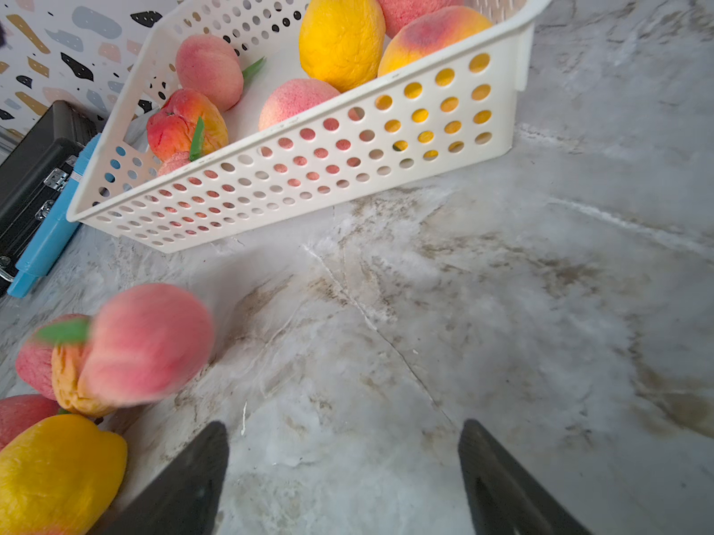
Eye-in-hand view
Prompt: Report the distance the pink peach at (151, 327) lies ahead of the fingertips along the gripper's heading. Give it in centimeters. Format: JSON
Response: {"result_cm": 7.9}

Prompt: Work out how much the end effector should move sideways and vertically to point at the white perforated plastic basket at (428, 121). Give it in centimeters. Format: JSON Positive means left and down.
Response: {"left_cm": -4.3, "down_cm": -8.1}

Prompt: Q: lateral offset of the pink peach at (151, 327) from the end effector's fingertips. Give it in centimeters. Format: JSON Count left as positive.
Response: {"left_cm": 11.4}

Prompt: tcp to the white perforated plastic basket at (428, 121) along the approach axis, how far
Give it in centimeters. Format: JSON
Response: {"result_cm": 11.0}

